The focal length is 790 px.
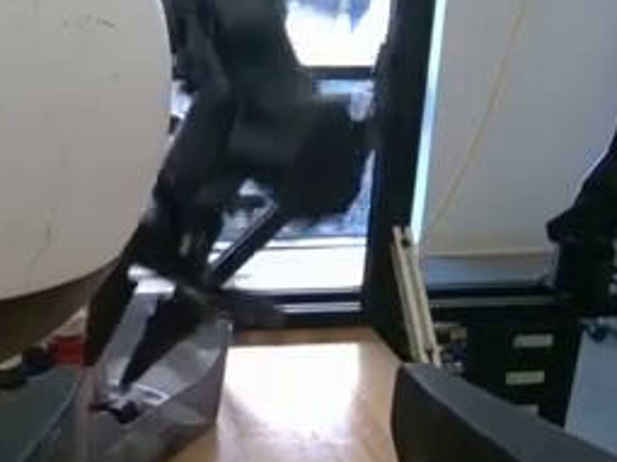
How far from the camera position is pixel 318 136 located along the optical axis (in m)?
0.475

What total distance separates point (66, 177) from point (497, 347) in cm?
79.1

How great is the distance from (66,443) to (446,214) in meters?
3.368

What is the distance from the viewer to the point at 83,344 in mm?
562

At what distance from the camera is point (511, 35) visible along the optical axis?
3226mm

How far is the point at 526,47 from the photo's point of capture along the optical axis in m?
3.253

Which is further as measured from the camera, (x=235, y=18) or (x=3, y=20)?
(x=235, y=18)

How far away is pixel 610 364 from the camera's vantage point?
117.87 inches

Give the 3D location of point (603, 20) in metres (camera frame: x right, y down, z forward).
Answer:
(1.103, -0.802, 3.286)

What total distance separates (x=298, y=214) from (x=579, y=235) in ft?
1.860

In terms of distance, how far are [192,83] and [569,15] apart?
3.052 metres

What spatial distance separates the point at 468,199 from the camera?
339.8 cm

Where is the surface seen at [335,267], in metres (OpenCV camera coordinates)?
(0.027, 0.044, 0.955)

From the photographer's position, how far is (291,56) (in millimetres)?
500

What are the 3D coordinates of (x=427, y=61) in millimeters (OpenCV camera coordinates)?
(108, -161, 788)

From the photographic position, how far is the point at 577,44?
3293 mm

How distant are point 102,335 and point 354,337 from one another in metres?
0.383

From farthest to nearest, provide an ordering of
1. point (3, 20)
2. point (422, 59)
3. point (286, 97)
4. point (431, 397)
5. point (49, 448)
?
1. point (422, 59)
2. point (286, 97)
3. point (3, 20)
4. point (431, 397)
5. point (49, 448)

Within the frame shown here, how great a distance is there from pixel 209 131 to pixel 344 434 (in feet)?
1.034

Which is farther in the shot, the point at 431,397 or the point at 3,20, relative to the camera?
the point at 3,20

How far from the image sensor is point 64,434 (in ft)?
0.266

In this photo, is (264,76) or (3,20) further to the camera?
(264,76)

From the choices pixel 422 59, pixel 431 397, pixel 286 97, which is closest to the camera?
pixel 431 397
